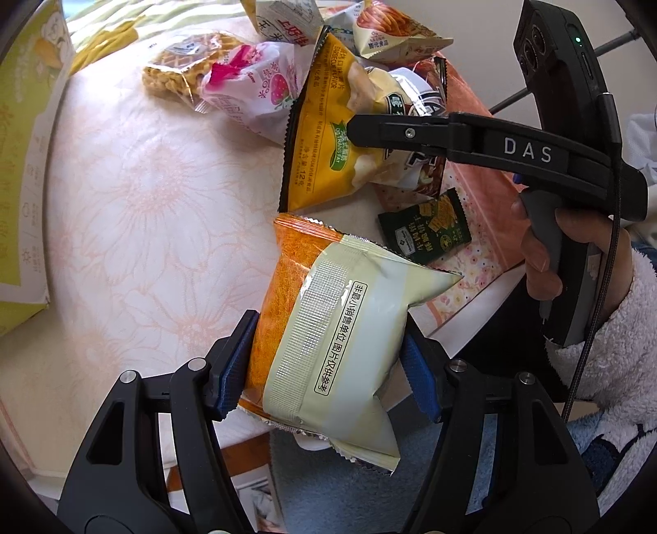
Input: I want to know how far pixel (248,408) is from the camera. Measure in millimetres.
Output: 89
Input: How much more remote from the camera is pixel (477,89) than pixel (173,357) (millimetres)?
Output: 418
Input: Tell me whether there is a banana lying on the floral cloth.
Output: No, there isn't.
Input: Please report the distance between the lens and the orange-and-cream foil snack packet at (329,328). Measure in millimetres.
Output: 85
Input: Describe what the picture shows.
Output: A gripper with black and blue jaws holds an orange-and-cream snack packet over a floral-covered surface with other packaged snacks, while a person's hand grips a black handheld device marked DAS on the right.
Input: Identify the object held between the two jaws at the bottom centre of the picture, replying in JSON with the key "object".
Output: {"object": "snack packet"}
